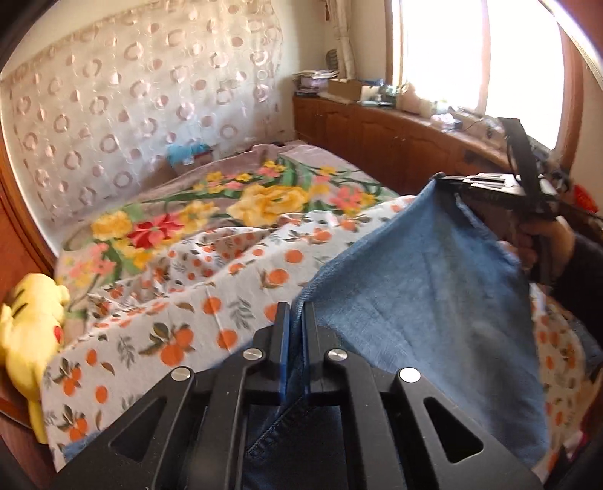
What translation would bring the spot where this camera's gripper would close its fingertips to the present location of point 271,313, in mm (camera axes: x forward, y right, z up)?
(92, -24, -24)

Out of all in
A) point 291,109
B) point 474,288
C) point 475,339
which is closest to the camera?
point 475,339

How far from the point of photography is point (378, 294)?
0.195 m

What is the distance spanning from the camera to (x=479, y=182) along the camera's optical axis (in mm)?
248

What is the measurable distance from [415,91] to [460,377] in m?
1.691

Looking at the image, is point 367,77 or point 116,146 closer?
point 116,146

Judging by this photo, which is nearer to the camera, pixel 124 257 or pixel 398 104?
pixel 124 257

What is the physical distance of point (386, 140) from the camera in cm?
130.2

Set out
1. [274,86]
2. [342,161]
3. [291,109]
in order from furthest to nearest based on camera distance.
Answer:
[291,109] → [274,86] → [342,161]

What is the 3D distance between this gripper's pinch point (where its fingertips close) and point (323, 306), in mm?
44

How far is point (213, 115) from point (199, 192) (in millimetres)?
1036

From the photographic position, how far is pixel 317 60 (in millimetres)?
1627

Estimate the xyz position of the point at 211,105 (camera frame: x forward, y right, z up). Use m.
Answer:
(1.455, -0.667, 1.160)

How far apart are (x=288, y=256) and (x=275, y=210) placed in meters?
0.570

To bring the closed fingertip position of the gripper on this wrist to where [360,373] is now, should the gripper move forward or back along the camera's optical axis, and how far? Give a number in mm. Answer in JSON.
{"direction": "back", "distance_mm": 59}

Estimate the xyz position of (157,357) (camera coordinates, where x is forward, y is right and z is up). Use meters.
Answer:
(0.181, -0.136, -0.102)

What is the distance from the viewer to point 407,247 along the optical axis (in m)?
0.237

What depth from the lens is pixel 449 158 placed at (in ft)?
3.282

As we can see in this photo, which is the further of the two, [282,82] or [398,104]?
[282,82]

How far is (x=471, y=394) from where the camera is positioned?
0.130 meters

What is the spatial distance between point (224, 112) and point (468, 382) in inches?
79.21

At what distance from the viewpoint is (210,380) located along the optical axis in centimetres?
7.1

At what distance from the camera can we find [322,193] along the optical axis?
2.993 ft

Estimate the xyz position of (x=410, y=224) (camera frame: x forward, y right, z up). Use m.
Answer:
(0.257, 0.139, 0.035)

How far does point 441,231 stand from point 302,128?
1.983 meters

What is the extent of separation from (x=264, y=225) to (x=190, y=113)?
137.6cm

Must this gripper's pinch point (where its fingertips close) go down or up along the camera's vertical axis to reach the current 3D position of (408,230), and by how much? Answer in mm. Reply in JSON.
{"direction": "up", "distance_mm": 63}
